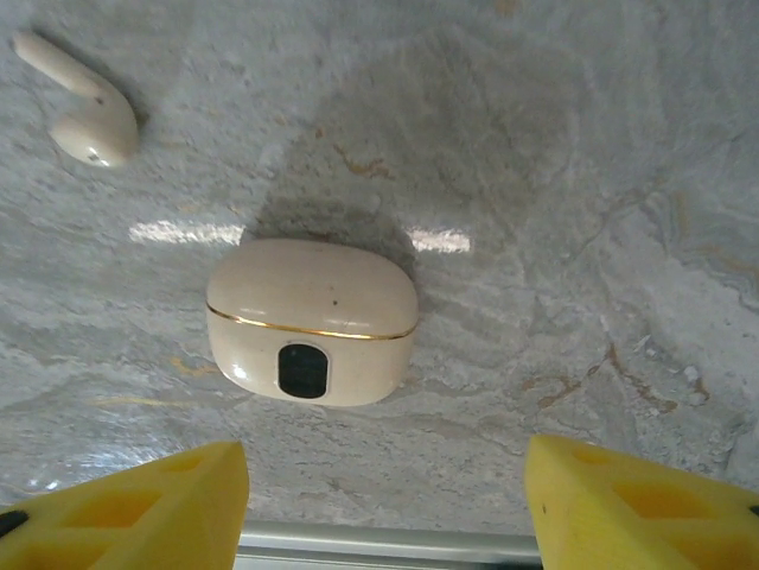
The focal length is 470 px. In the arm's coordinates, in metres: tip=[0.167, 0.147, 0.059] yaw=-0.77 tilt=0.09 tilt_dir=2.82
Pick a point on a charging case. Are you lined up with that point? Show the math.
Charging case: pixel (312, 320)
Spot straight below the gripper: (395, 370)
Gap right in the picture ≈ -0.020 m
Gap up in the picture ≈ 0.016 m
Picture right, in the arm's axes = (cos(yaw), sin(yaw)) = (cos(-0.77), sin(-0.77)) = (0.718, -0.696)
Picture up, in the arm's axes = (-sin(yaw), cos(yaw)) = (0.696, 0.718)
Move = gap right × picture right + gap up × picture up = -0.020 × (0.718, -0.696) + 0.016 × (0.696, 0.718) = (-0.003, 0.025) m
Target = tip + move = (0.167, 0.147) + (-0.003, 0.025) = (0.164, 0.172) m
Distance to move = √((-0.003)² + 0.025²) = 0.025 m
Lined up (within 0.02 m)? 0.025 ≥ 0.02, so no
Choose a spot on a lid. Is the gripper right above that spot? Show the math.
Lid: pixel (299, 285)
Spot straight below the gripper: (395, 370)
Gap right in the picture ≈ -0.023 m
Gap up in the picture ≈ 0.024 m
Picture right, in the arm's axes = (cos(yaw), sin(yaw)) = (cos(-0.77), sin(-0.77)) = (0.718, -0.696)
Picture up, in the arm's axes = (-sin(yaw), cos(yaw)) = (0.696, 0.718)
Move = gap right × picture right + gap up × picture up = -0.023 × (0.718, -0.696) + 0.024 × (0.696, 0.718) = (0.000, 0.033) m
Target = tip + move = (0.167, 0.147) + (0.000, 0.033) = (0.167, 0.180) m
Distance to move = √(0.000² + 0.033²) = 0.033 m
Lined up (within 0.02 m)? 0.033 ≥ 0.02, so no
